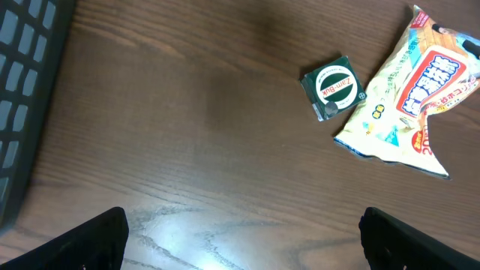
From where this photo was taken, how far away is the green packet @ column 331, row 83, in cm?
30.6
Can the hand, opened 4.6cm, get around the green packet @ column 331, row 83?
No
